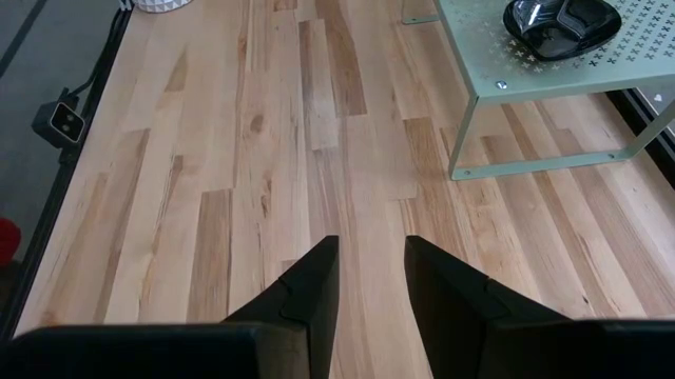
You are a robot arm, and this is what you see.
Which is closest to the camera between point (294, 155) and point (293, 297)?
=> point (293, 297)
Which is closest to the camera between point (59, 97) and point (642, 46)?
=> point (642, 46)
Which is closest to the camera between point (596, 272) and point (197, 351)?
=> point (197, 351)
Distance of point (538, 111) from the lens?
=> 44.5 centimetres
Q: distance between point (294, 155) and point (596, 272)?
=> 35.2 centimetres
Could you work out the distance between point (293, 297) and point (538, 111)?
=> 47.7 centimetres
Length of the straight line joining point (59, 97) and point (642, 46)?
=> 67.4 centimetres
